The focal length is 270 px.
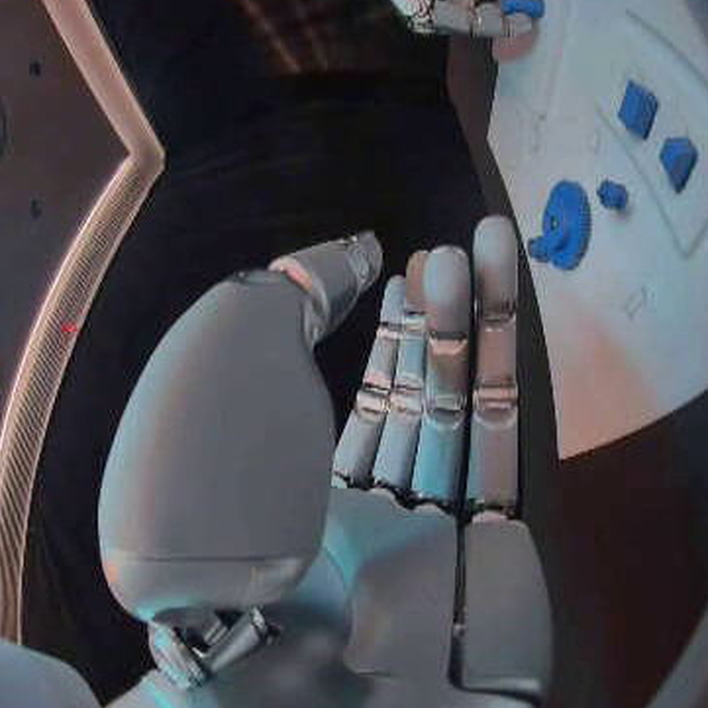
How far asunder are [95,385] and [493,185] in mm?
1372

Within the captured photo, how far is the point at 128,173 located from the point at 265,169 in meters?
1.031

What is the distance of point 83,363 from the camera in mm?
793

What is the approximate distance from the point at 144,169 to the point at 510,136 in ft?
6.553

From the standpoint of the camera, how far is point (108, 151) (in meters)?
0.967

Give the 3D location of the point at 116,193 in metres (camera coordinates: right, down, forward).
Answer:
(-1.350, -0.738, 1.014)

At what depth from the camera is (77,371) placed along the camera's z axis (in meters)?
0.781

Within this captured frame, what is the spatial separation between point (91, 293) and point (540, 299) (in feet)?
5.239

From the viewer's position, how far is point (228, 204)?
3.217 feet

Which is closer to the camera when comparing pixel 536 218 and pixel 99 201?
pixel 536 218

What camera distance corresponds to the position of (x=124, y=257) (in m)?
0.992

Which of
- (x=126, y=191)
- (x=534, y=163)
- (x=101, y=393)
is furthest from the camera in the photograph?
(x=126, y=191)

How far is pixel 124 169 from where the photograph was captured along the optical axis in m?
1.071

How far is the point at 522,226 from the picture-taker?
0.284m

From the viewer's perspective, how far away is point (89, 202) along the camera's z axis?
85.9cm

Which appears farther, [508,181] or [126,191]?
[126,191]

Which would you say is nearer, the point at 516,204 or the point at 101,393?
the point at 516,204

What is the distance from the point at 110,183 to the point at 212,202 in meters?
0.795

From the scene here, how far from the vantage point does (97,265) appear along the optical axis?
2.933ft

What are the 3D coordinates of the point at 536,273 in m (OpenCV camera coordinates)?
(0.206, -0.067, 0.256)

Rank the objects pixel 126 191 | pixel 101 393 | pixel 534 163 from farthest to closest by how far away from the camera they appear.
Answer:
pixel 126 191 > pixel 101 393 > pixel 534 163

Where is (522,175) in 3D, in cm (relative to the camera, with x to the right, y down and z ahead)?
(21.2, -16.7, 26.3)

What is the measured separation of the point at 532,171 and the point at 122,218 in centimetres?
176.4
